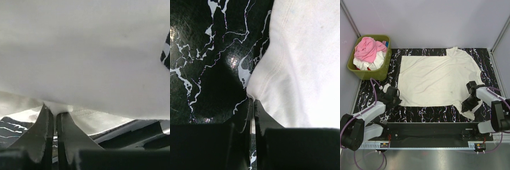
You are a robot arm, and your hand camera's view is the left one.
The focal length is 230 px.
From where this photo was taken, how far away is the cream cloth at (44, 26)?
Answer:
The camera is separated from the cream cloth at (44, 26) by 9.4 centimeters.
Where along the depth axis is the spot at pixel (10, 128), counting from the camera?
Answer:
From the lens, the spot at pixel (10, 128) is about 18.2 centimeters away.
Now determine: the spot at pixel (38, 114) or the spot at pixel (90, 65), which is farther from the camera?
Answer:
Of the spot at pixel (38, 114) and the spot at pixel (90, 65), the more remote from the camera is the spot at pixel (38, 114).
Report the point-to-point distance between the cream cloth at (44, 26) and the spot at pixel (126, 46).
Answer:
The distance separating the cream cloth at (44, 26) and the spot at pixel (126, 46) is roughly 3.9 centimeters.
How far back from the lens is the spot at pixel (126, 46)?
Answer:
The range from the camera to the spot at pixel (126, 46) is 10.8 centimeters.
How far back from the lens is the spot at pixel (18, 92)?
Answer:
Seen from the camera, the spot at pixel (18, 92) lies at a depth of 11.1 centimeters.
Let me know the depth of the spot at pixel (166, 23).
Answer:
By my estimate, the spot at pixel (166, 23) is 10.1 centimeters from the camera.
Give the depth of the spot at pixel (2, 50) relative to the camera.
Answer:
Measured from the camera, the spot at pixel (2, 50) is 10.0 centimeters away.
